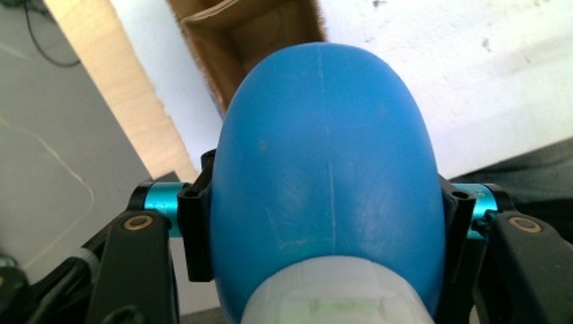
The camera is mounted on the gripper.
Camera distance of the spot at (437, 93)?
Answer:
Close to 0.379 m.
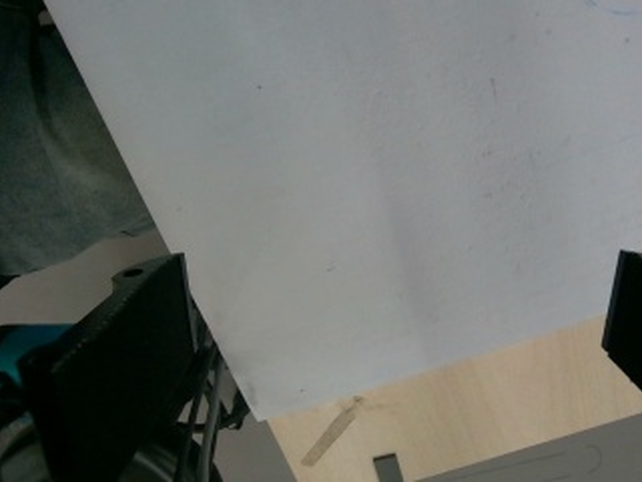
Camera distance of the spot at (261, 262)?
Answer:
Close to 0.301 m.
